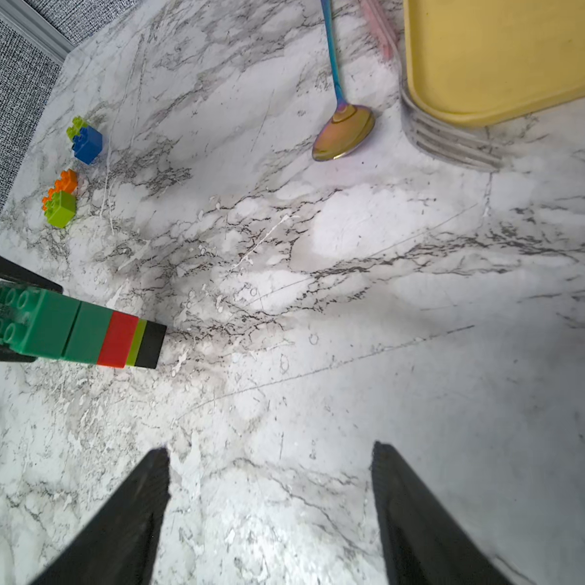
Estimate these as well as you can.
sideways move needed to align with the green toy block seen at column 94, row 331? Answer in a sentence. Compared with the fingertips, the green toy block seen at column 94, row 331 sits off to the side by 4.2in left.
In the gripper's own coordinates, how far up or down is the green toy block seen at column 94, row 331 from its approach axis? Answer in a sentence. The TCP, moving up or down in the gripper's frame to center on the green toy block seen at column 94, row 331, needs to go 1.0in down.
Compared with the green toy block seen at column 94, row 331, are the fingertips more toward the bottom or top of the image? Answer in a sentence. The fingertips are nearer the bottom of the image than the green toy block seen at column 94, row 331.
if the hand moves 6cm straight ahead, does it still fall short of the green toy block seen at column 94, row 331 yep
